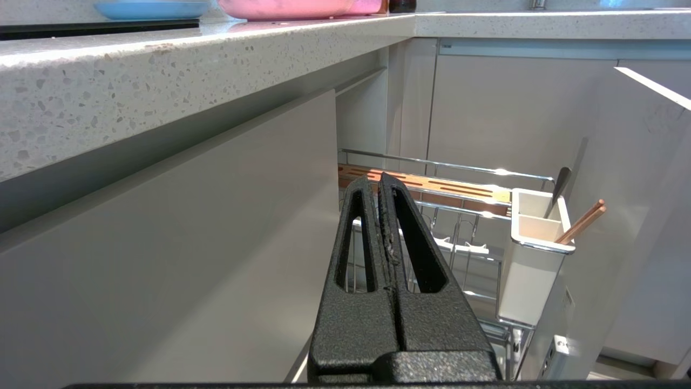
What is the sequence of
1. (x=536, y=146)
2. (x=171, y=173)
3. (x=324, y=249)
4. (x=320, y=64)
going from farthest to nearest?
1. (x=536, y=146)
2. (x=324, y=249)
3. (x=320, y=64)
4. (x=171, y=173)

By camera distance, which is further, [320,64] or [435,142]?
[435,142]

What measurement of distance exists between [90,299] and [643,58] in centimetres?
83.8

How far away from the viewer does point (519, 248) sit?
494 millimetres

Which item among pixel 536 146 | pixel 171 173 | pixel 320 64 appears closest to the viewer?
pixel 171 173

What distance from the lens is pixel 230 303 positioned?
33.1 cm

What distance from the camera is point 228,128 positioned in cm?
30.7

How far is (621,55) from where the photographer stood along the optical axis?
24.15 inches

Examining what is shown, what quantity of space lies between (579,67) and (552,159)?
7.17 inches

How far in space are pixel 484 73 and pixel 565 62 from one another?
5.58 inches

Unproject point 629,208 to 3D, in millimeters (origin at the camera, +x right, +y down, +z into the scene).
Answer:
(344, 10, 420)

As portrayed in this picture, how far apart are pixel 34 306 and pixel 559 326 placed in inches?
26.98

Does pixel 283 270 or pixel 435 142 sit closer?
pixel 283 270

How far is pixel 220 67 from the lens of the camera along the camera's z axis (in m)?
0.222

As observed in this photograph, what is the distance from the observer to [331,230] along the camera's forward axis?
0.532m

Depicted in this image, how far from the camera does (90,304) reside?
0.673 feet

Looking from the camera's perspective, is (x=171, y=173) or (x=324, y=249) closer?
(x=171, y=173)

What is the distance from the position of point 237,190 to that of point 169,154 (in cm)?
6.8

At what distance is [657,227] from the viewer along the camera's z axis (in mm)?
373

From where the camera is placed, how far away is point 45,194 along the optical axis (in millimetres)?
188

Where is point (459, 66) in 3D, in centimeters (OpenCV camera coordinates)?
(23.5, -27.3, 71.5)

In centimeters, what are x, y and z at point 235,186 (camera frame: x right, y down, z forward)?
(-9.5, -1.1, 30.4)

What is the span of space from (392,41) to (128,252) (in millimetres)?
511
